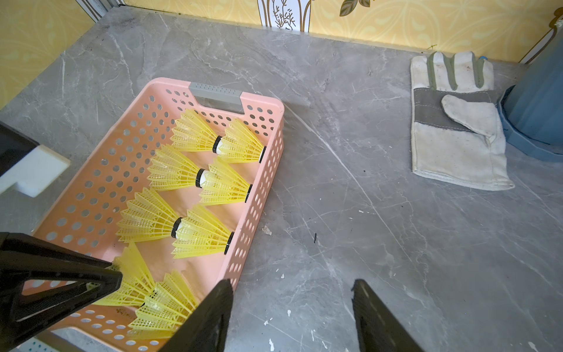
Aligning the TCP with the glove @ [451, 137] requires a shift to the right.
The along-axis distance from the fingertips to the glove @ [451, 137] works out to twenty-five centimetres.
